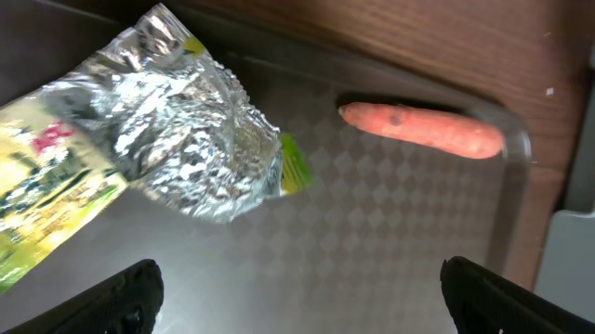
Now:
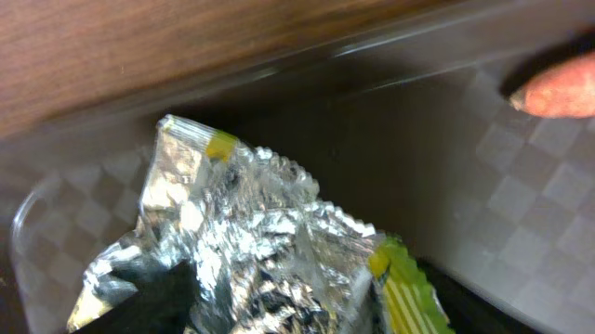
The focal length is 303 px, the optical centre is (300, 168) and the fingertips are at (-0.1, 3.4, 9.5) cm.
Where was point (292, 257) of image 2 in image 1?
[221, 133]
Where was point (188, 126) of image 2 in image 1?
[175, 21]
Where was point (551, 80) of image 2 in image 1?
[357, 107]
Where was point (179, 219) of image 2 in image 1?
[142, 77]
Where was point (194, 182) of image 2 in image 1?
[165, 57]
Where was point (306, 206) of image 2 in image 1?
[242, 105]
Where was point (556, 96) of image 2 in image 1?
[355, 115]
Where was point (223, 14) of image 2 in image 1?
out of view
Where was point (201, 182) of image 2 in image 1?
[171, 60]
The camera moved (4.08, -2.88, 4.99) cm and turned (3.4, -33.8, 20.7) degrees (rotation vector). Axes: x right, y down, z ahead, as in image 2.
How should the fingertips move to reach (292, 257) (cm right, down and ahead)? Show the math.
Same point in image 1: (221, 133)
Lens distortion: small
With the camera's turn undone = (221, 133) rotated by (-3.4, 33.8, -20.7) degrees = (397, 148)
Parallax in y = 148 - 257 = -109 px
Pixels from centre = 148 - 168 = -20 px
Depth = (focal length · move down - pixels from centre · move ahead) / parallax = (303 · (-2.88) - (-20) · 4.99) / (-109) = (-872.64 - (-99.8)) / (-109) = -772.84 / (-109) = 7.1 cm
Right of the camera = (x - centre x) · depth / focal length = (292 - 300) · 7.1 / 303 = -0.2 cm
Down from the camera = (y - centre y) · depth / focal length = (257 - 168) · 7.1 / 303 = 2.1 cm
From the fingertips = (right, down, depth) - fingertips = (-0.2, 2.1, 7.1) - (-0.1, 3.4, 9.5) = (-0.1, -1.3, -2.4) cm
Between the fingers? no
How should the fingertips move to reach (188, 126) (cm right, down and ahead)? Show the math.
Same point in image 1: (175, 21)
Lens distortion: small
With the camera's turn undone = (175, 21) rotated by (-3.4, 33.8, -20.7) degrees = (322, 72)
Parallax in x = 322 - 188 = 134 px
Pixels from centre = 322 - 300 = 22 px
Depth = (focal length · move right - pixels from centre · move ahead) / parallax = (303 · 4.08 - 22 · 4.99) / 134 = (1236.24 - 109.78) / 134 = 1126.46 / 134 = 8.4 cm
Right of the camera = (x - centre x) · depth / focal length = (188 - 300) · 8.4 / 303 = -3.1 cm
Down from the camera = (y - centre y) · depth / focal length = (126 - 168) · 8.4 / 303 = -1.2 cm
From the fingertips = (right, down, depth) - fingertips = (-3.1, -1.2, 8.4) - (-0.1, 3.4, 9.5) = (-3.0, -4.6, -1.1) cm
Between the fingers? no
